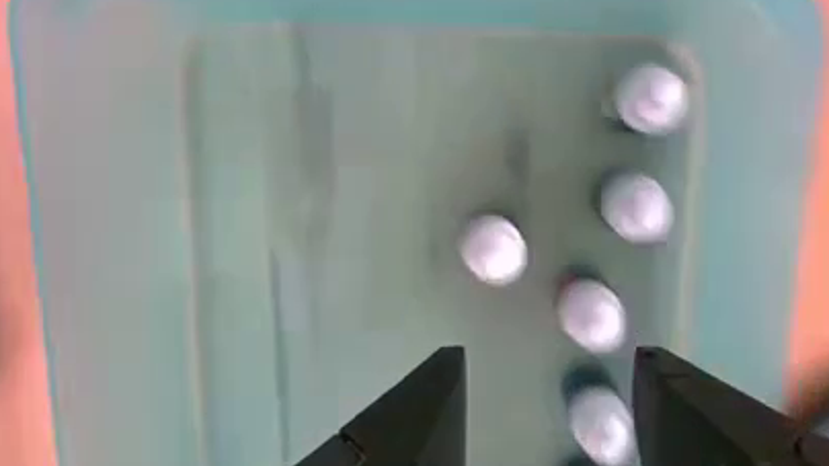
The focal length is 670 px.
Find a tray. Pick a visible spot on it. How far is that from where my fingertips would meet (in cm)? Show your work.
Where the fingertips would meet: at (563, 382), depth ≈ 10.9 cm
Tray: at (255, 212), depth ≈ 22.4 cm
Forward = object depth - fingertip depth = 22.4 - 10.9 = 11.5 cm
Right of the fingertips ≈ -9.2 cm
Down from the fingertips ≈ -3.7 cm
Distance = sqrt(forward^2 + right^2 + down^2) = sqrt(11.5^2 + (-9.2)^2 + (-3.7)^2) = 15.2 cm
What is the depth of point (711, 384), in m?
0.091
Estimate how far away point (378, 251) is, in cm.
22.7
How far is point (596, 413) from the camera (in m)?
0.198
